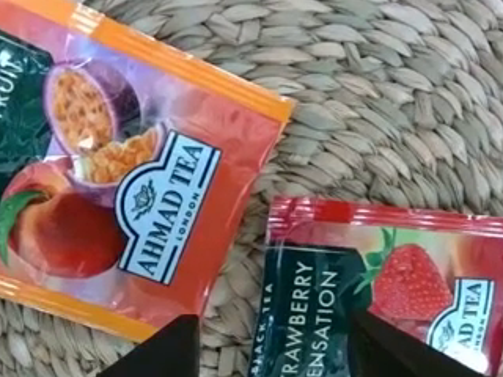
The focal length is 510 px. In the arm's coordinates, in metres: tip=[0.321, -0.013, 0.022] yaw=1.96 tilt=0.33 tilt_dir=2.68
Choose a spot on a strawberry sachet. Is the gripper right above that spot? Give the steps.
Strawberry sachet: at (316, 324)
Going straight down, the gripper lands at: (258, 320)
Gap right in the picture ≈ 0.015 m
Gap up in the picture ≈ -0.002 m
Picture right, in the arm's axes = (cos(yaw), sin(yaw)) = (cos(1.96), sin(1.96)) = (-0.379, 0.925)
Picture up, in the arm's axes = (-sin(yaw), cos(yaw)) = (-0.925, -0.379)
Move = gap right · picture right + gap up · picture up = 0.015 · (-0.379, 0.925) + (-0.002) · (-0.925, -0.379) = (-0.004, 0.015) m
Target = tip + move = (0.321, -0.013) + (-0.004, 0.015) = (0.317, 0.002) m
Distance to move = √((-0.004)² + 0.015²) = 0.016 m
Lined up (within 0.02 m)? 0.016 < 0.02, so yes
